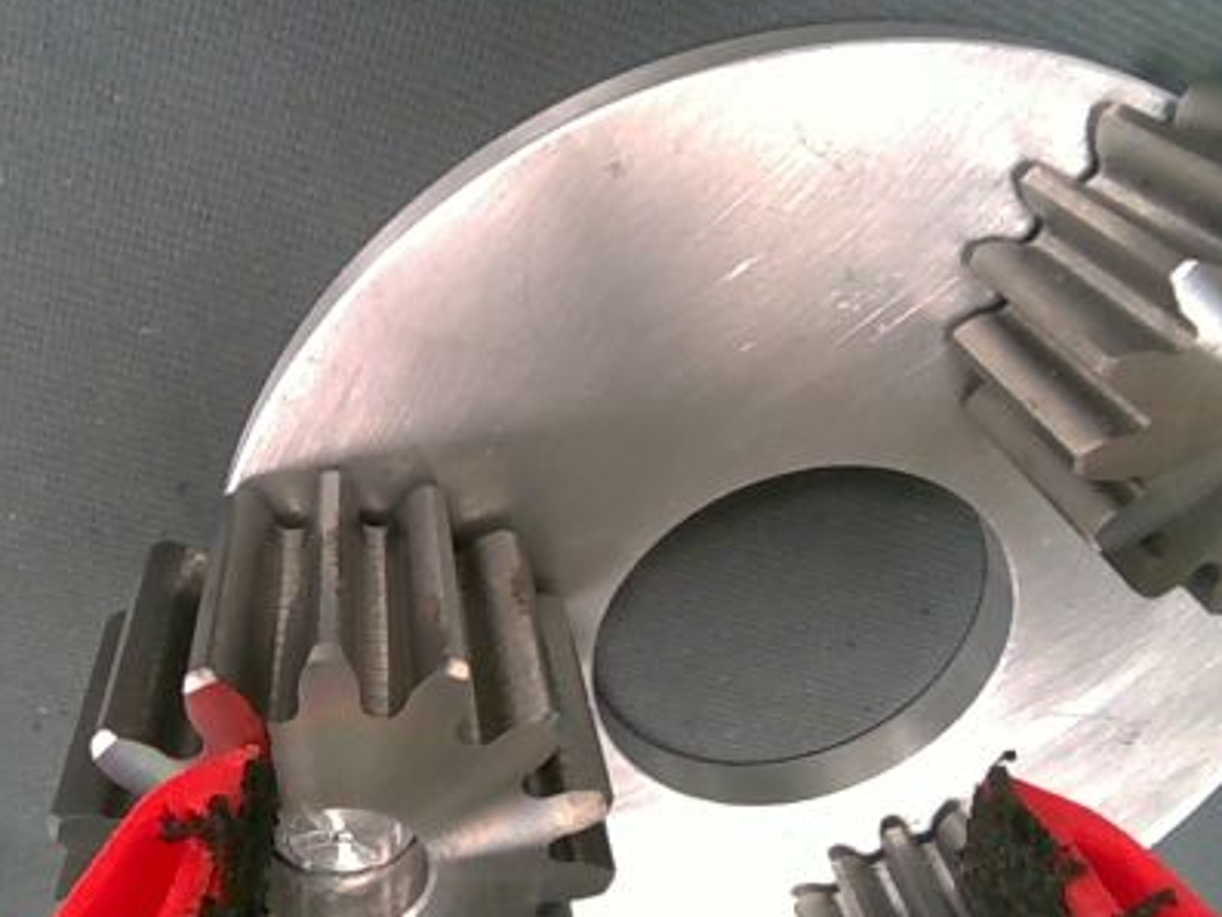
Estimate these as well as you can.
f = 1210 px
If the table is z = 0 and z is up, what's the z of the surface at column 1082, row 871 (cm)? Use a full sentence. Relative to the table, the height of the surface at column 1082, row 871 is 6.6 cm.
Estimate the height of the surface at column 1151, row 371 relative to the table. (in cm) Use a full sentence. The surface at column 1151, row 371 is 3.3 cm above the table.
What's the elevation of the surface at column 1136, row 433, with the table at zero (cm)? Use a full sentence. The surface at column 1136, row 433 is 3.4 cm above the table.
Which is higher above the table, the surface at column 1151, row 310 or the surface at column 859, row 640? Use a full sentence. Of the surface at column 1151, row 310 and the surface at column 859, row 640, the surface at column 1151, row 310 is higher.
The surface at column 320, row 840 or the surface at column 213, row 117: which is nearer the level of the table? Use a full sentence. Of the surface at column 320, row 840 and the surface at column 213, row 117, the surface at column 213, row 117 is lower.
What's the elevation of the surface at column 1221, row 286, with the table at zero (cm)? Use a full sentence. Measured up from the table, the surface at column 1221, row 286 is at 3.1 cm.
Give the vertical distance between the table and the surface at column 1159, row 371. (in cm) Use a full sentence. Relative to the table, the height of the surface at column 1159, row 371 is 3.3 cm.
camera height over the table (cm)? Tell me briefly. The camera is 11.7 cm above the table.
